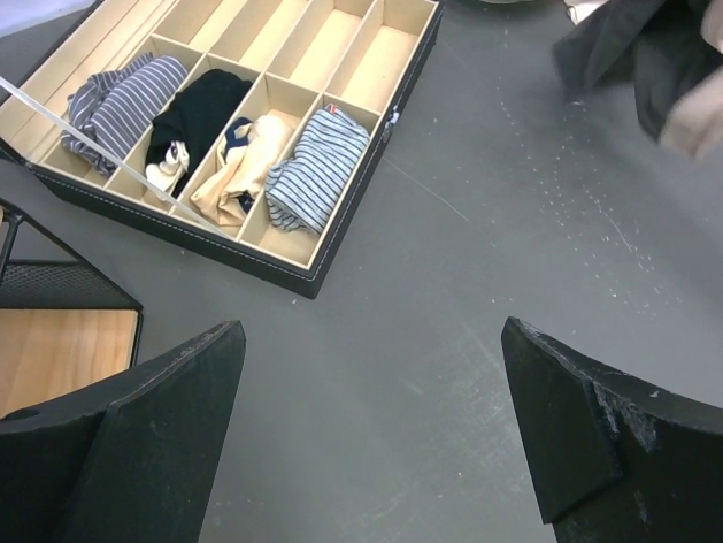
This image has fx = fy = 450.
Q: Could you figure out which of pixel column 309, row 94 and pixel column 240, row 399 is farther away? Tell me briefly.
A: I'd go with pixel column 309, row 94.
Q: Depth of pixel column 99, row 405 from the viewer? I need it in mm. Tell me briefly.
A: It's roughly 79 millimeters from the lens.
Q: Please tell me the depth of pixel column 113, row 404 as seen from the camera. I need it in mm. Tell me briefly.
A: It's roughly 80 millimeters from the lens.
